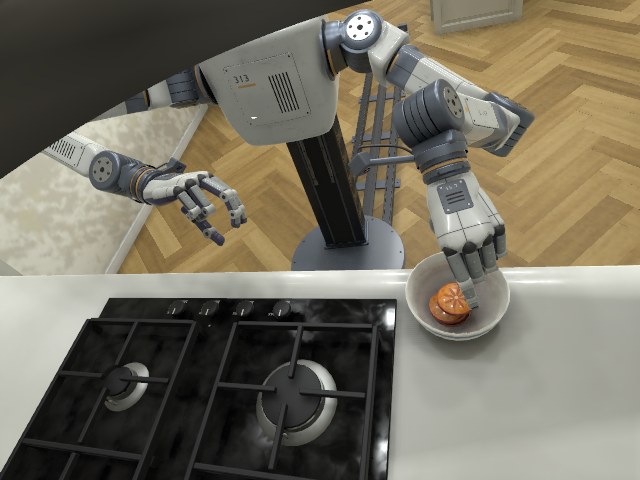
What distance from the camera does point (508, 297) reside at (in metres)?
0.57

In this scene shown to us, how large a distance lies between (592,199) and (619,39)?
1342 mm

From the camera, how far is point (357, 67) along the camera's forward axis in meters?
0.91

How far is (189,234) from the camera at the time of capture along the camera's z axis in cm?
235.0

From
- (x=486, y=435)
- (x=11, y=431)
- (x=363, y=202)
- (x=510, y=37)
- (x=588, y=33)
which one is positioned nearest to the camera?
(x=486, y=435)

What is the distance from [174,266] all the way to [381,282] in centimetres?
174.6

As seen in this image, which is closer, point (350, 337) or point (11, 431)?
point (350, 337)

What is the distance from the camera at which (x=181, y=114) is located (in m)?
2.94

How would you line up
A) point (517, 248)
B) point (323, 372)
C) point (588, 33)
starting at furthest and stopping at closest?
point (588, 33), point (517, 248), point (323, 372)

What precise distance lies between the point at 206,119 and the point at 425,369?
2.96 m

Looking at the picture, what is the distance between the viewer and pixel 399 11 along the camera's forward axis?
3.45 meters

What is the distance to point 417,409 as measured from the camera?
0.57 meters

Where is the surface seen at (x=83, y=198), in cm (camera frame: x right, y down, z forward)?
(-121.8, -21.4, 212.7)

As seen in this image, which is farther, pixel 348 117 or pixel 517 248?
pixel 348 117

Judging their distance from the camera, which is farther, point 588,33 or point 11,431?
point 588,33

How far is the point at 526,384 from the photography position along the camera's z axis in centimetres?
55.2

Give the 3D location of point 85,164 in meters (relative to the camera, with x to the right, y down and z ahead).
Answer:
(-0.397, -0.128, 0.700)

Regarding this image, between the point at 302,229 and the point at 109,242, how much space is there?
3.546ft

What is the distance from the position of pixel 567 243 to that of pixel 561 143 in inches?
24.97

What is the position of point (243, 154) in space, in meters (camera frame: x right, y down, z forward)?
(-0.503, -0.562, 2.717)

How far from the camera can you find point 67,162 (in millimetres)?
714

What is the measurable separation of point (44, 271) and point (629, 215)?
256.7 cm

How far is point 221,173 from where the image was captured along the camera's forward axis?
104.17 inches
